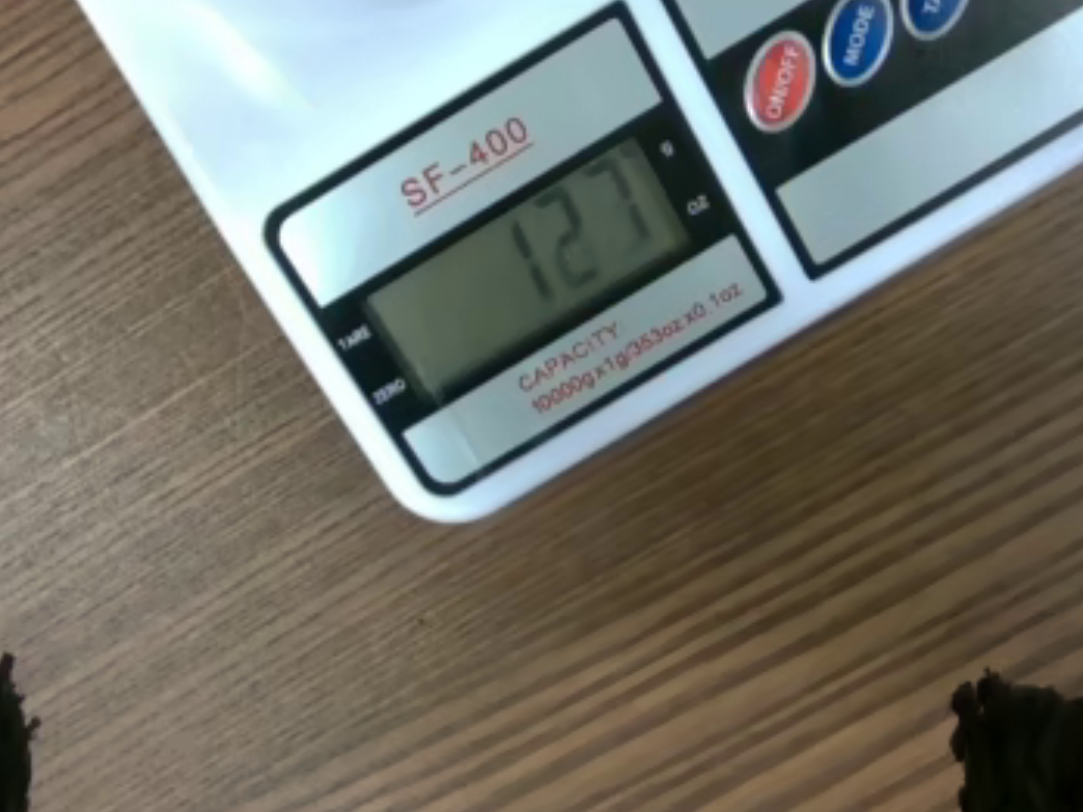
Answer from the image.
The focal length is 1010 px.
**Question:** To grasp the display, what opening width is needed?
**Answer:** About 0.8 inches

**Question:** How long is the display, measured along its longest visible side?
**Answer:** About 2.0 inches

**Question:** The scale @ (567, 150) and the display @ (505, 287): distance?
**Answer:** About 0.9 inches

